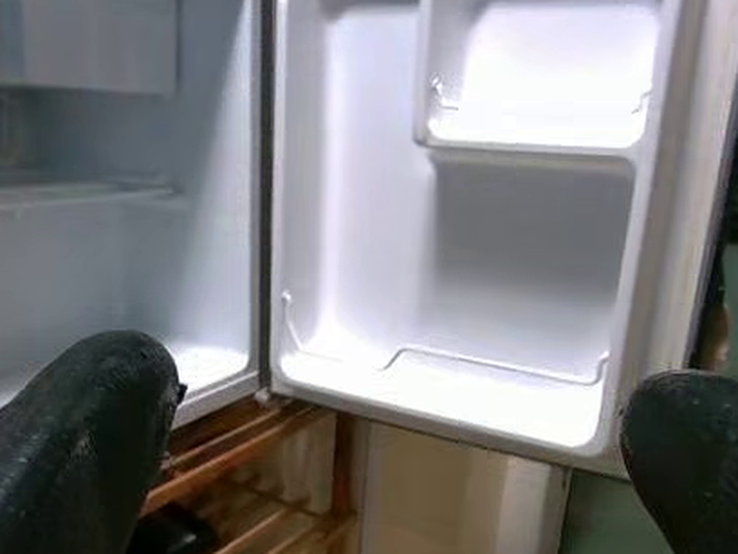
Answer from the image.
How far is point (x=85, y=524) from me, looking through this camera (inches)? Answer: 2.7 in
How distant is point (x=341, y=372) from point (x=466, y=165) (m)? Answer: 0.213 m
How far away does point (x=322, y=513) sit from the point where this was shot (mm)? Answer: 859 mm
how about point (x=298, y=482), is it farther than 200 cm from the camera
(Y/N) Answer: N
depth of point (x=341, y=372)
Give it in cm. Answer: 65.7 cm
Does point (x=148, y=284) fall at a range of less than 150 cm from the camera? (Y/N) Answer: Y
